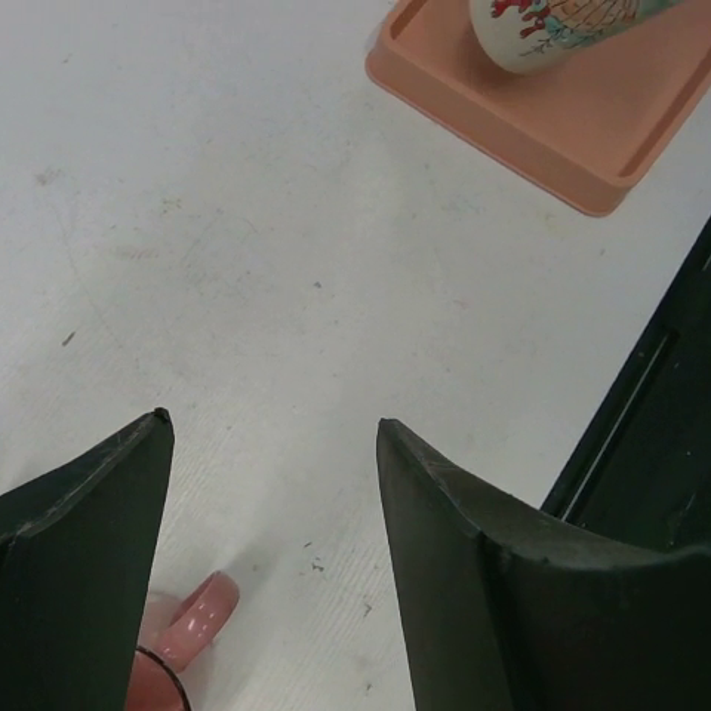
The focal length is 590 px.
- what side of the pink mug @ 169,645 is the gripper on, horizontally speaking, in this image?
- Right
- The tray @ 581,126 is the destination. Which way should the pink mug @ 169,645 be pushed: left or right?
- Right
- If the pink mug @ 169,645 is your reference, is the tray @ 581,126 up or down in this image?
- Up
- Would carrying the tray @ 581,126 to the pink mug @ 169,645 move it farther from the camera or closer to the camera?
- Closer
